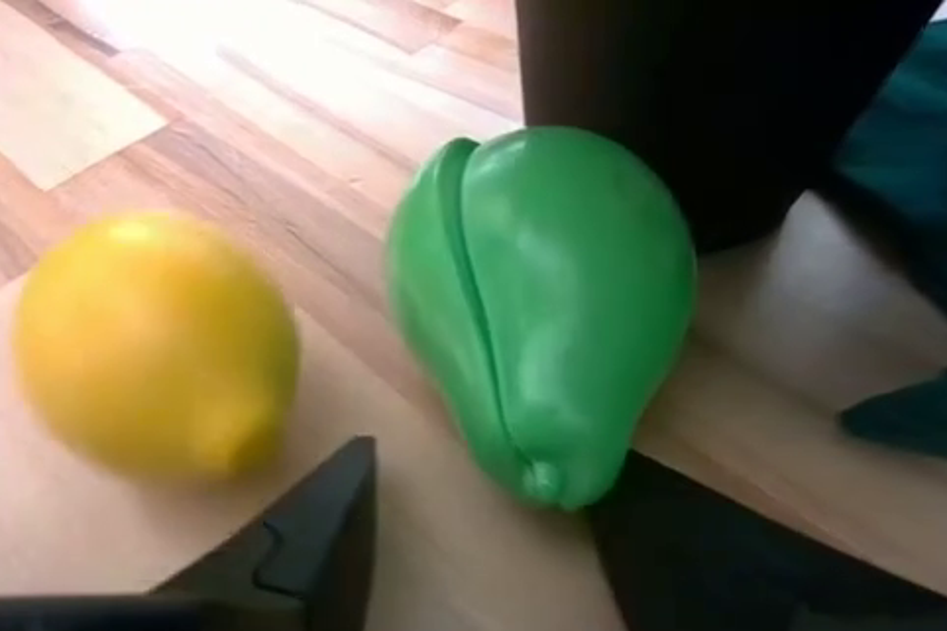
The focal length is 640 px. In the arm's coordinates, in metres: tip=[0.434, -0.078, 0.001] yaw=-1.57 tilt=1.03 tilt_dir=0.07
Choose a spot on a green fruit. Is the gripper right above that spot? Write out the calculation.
Green fruit: pixel (541, 311)
Where the gripper would land: (476, 468)
Gap right in the picture ≈ 0.010 m
Gap up in the picture ≈ 0.004 m
Picture right, in the arm's axes = (cos(yaw), sin(yaw)) = (cos(-1.57), sin(-1.57)) = (0.001, -1.000)
Picture up, in the arm's axes = (-sin(yaw), cos(yaw)) = (1.000, 0.001)
Move = gap right · picture right + gap up · picture up = 0.010 · (0.001, -1.000) + 0.004 · (1.000, 0.001) = (0.004, -0.010) m
Target = tip + move = (0.434, -0.078) + (0.004, -0.010) = (0.438, -0.088) m
Distance to move = √(0.004² + (-0.010)²) = 0.011 m
Lined up (within 0.02 m)? 0.011 < 0.02, so yes
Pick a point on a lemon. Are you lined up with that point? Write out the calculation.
Lemon: pixel (156, 348)
Where the gripper would land: (476, 468)
Gap right in the picture ≈ -0.045 m
Gap up in the picture ≈ 0.005 m
Picture right, in the arm's axes = (cos(yaw), sin(yaw)) = (cos(-1.57), sin(-1.57)) = (0.001, -1.000)
Picture up, in the arm's axes = (-sin(yaw), cos(yaw)) = (1.000, 0.001)
Move = gap right · picture right + gap up · picture up = -0.045 · (0.001, -1.000) + 0.005 · (1.000, 0.001) = (0.005, 0.045) m
Target = tip + move = (0.434, -0.078) + (0.005, 0.045) = (0.439, -0.033) m
Distance to move = √(0.005² + 0.045²) = 0.045 m
Lined up (within 0.02 m)? 0.045 ≥ 0.02, so no
